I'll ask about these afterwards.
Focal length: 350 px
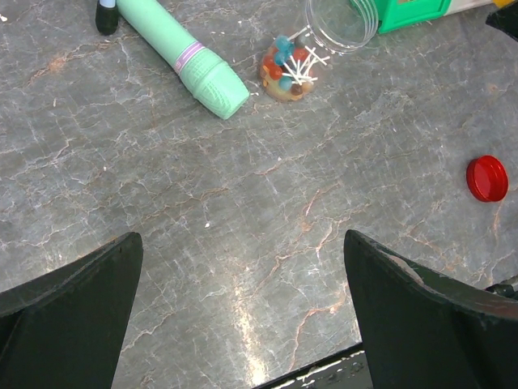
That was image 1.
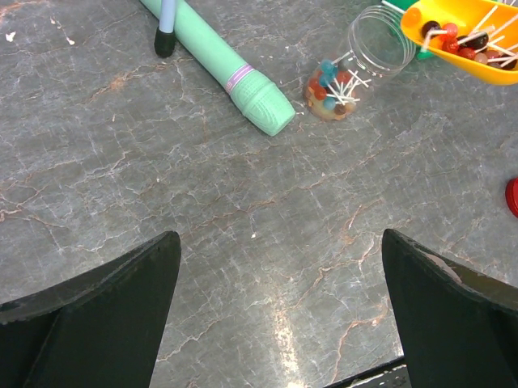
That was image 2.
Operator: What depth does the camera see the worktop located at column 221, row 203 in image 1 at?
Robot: The worktop located at column 221, row 203 in image 1 appears at a camera distance of 34.4 cm.
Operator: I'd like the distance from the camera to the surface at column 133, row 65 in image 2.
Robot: The surface at column 133, row 65 in image 2 is at a depth of 35.7 cm.
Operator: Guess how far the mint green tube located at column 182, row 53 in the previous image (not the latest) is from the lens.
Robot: From the look of it, the mint green tube located at column 182, row 53 in the previous image (not the latest) is 31.6 cm from the camera.
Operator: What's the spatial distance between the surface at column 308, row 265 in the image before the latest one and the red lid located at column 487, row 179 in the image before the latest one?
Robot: Going straight from the surface at column 308, row 265 in the image before the latest one to the red lid located at column 487, row 179 in the image before the latest one covers 29.7 cm.
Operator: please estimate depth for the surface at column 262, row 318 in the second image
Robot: The camera depth at the surface at column 262, row 318 in the second image is 33.7 cm.
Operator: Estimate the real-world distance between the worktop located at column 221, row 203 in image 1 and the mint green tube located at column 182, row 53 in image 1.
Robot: The direct distance between the worktop located at column 221, row 203 in image 1 and the mint green tube located at column 182, row 53 in image 1 works out to 14.5 cm.
